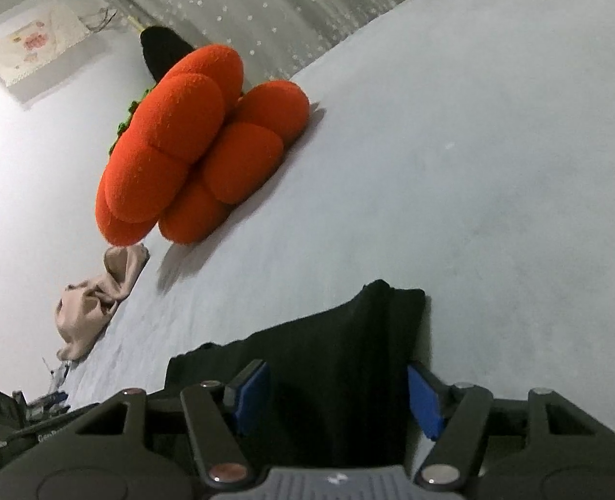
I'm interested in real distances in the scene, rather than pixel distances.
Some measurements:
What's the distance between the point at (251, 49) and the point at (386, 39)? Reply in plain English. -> The vector from the point at (251, 49) to the point at (386, 39) has a length of 194.3 cm.
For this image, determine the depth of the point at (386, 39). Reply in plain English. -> As far as I can tell, the point at (386, 39) is 71.0 cm from the camera.
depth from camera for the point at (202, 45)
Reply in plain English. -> The z-distance from the camera to the point at (202, 45) is 232.7 cm.
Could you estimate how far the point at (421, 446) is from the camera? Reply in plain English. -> Looking through the camera, the point at (421, 446) is about 11.0 cm away.
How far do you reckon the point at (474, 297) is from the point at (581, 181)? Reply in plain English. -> Measured point to point, the point at (474, 297) and the point at (581, 181) are 8.6 cm apart.
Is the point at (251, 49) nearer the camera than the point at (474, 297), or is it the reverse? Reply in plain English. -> Of the point at (251, 49) and the point at (474, 297), nearest the camera position is the point at (474, 297).
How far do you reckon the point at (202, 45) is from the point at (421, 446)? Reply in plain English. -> The estimated distance from the point at (421, 446) to the point at (202, 45) is 287.2 cm.
